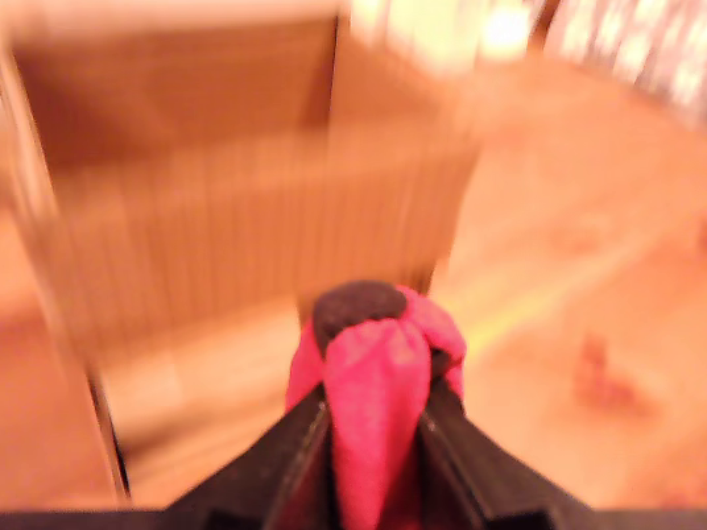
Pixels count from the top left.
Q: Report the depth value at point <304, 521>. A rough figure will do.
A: Roughly 9 centimeters from the viewpoint.
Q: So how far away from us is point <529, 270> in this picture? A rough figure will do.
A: 42 centimeters from the camera.
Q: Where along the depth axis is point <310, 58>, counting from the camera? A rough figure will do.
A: Approximately 28 centimeters.
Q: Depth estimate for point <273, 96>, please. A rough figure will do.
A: Around 28 centimeters.
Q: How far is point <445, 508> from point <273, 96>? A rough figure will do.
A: Approximately 23 centimeters.
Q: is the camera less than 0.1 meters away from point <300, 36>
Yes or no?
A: No
